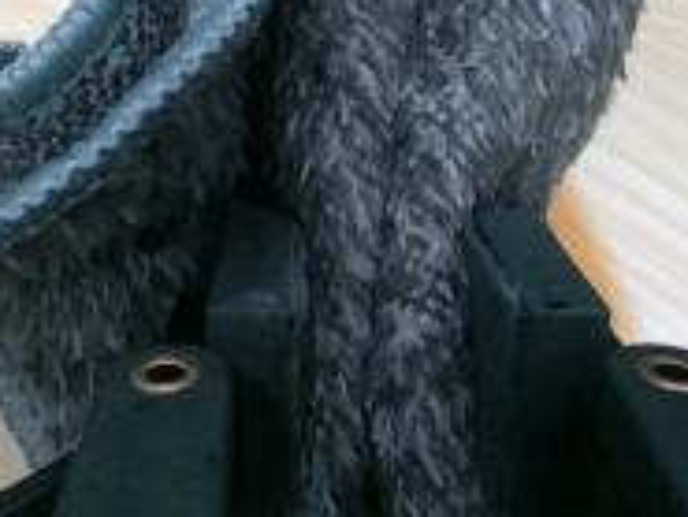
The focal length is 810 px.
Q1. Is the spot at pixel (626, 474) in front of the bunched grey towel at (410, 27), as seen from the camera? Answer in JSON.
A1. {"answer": true}

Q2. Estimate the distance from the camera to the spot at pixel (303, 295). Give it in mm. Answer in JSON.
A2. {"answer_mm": 84}

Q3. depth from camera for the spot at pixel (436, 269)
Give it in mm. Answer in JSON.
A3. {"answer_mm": 89}

